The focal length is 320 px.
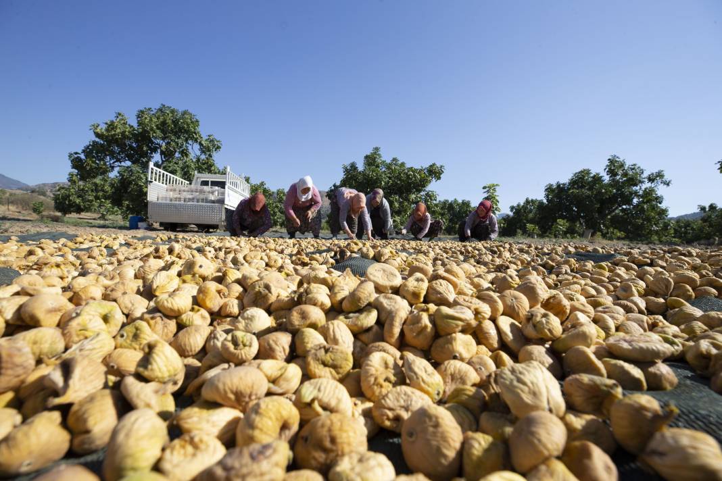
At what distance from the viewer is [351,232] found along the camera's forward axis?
10555 millimetres

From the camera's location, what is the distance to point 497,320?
1940 millimetres

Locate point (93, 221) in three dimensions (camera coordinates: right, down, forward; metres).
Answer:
(-18.35, -1.32, 22.28)

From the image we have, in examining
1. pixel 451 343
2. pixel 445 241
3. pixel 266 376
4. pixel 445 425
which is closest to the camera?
pixel 445 425

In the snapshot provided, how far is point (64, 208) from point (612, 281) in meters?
26.9

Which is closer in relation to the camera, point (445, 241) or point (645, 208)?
point (445, 241)

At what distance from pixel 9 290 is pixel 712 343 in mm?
4078

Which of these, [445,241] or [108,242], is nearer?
[108,242]

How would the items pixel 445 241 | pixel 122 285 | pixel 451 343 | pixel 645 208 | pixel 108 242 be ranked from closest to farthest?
pixel 451 343 → pixel 122 285 → pixel 108 242 → pixel 445 241 → pixel 645 208

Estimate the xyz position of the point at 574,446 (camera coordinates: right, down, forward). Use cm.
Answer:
(69, 67, 105)

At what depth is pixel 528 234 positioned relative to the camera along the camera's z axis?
1459 inches

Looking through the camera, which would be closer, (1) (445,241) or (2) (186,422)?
(2) (186,422)

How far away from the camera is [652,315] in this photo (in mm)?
2389

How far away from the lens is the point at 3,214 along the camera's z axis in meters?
23.3

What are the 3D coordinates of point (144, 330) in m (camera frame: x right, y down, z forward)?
(-1.12, 0.47, 1.67)

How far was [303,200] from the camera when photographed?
9.89 m

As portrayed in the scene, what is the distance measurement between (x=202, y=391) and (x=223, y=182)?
18.7 metres

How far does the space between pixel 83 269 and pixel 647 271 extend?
5446 mm

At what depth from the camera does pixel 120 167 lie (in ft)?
65.2

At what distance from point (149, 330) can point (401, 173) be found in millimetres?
21829

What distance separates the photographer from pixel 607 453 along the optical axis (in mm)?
1142

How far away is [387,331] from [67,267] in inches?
127

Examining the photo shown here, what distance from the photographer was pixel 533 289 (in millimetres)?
2207
